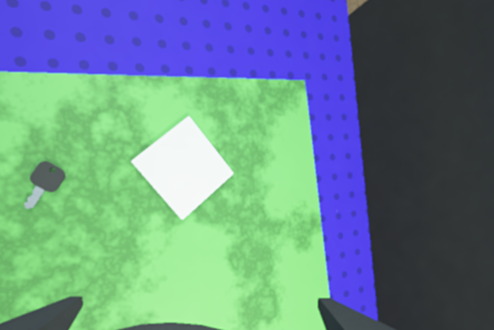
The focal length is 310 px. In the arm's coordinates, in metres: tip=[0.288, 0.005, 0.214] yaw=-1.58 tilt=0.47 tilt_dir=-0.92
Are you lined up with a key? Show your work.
Key: pixel (44, 181)
Spot straight below the gripper: (147, 252)
Gap right in the picture ≈ -0.078 m
Gap up in the picture ≈ 0.058 m
Picture right, in the arm's axes = (cos(yaw), sin(yaw)) = (cos(-1.58), sin(-1.58)) = (-0.009, -1.000)
Picture up, in the arm's axes = (-sin(yaw), cos(yaw)) = (1.000, -0.009)
Move = gap right · picture right + gap up · picture up = -0.078 · (-0.009, -1.000) + 0.058 · (1.000, -0.009) = (0.059, 0.077) m
New position = tip + move = (0.288, 0.005) + (0.059, 0.077) = (0.347, 0.082) m
Distance to move = √(0.059² + 0.077²) = 0.097 m
Lined up (within 0.02 m)? 0.097 ≥ 0.02, so no
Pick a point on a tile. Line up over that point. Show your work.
Tile: pixel (183, 168)
Spot straight below the gripper: (147, 252)
Gap right in the picture ≈ 0.031 m
Gap up in the picture ≈ 0.074 m
Picture right, in the arm's axes = (cos(yaw), sin(yaw)) = (cos(-1.58), sin(-1.58)) = (-0.009, -1.000)
Picture up, in the arm's axes = (-sin(yaw), cos(yaw)) = (1.000, -0.009)
Move = gap right · picture right + gap up · picture up = 0.031 · (-0.009, -1.000) + 0.074 · (1.000, -0.009) = (0.074, -0.032) m
New position = tip + move = (0.288, 0.005) + (0.074, -0.032) = (0.362, -0.027) m
Distance to move = √(0.074² + (-0.032)²) = 0.081 m
Lined up already (within 0.02 m)? 0.081 ≥ 0.02, so no
